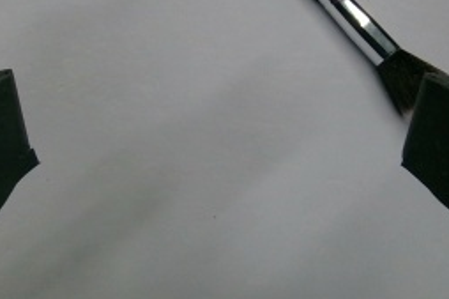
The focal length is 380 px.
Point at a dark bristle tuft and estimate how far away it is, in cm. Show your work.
Pixel: (402, 71)
Opposite edges: (389, 95), (417, 59)
Apparent size = sqrt((417 - 389)^2 + (95 - 59)^2) = 46 px
Physical size ≈ 2.3 cm
Distance from the camera = focal length * physical size / apparent size = 380 * 2.3 / 46 = 19.0 cm
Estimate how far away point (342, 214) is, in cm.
15.8
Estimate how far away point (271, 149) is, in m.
0.166
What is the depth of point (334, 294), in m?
0.146
